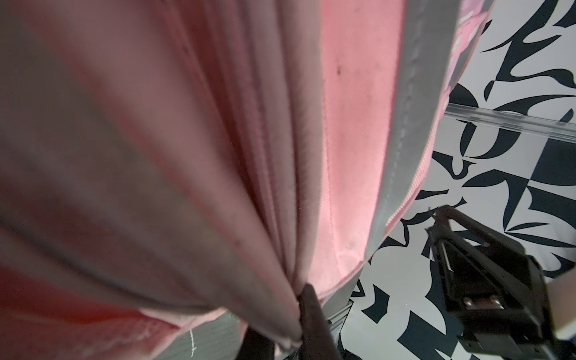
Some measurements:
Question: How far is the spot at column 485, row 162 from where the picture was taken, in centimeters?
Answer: 72.2 centimeters or so.

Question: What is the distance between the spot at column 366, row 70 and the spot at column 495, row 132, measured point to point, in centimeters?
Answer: About 94.6 centimeters apart.

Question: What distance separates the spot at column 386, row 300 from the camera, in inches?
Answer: I'd estimate 30.3 inches.

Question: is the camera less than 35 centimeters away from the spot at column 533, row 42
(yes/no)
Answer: no

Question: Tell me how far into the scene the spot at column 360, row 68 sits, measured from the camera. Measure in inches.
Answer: It's about 2.0 inches away.

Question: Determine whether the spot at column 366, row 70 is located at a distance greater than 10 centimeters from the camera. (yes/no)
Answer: no

